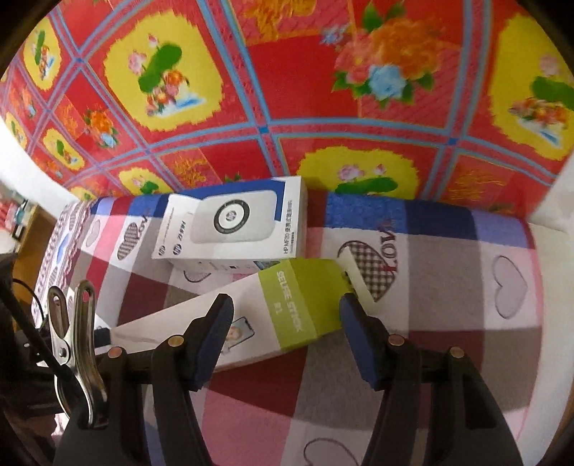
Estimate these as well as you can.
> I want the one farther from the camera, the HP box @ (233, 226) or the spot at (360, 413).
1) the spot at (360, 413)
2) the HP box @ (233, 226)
2)
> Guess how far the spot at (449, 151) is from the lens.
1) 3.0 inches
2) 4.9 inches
2)
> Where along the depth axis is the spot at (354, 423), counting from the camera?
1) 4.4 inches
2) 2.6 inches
1)
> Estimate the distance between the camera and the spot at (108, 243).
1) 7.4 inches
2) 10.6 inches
2)
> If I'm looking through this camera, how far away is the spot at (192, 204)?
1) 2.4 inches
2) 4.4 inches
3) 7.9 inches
3)
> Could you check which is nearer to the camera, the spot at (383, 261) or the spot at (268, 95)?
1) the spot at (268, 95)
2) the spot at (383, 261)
1)
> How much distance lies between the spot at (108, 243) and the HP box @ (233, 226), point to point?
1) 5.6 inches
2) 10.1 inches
2)
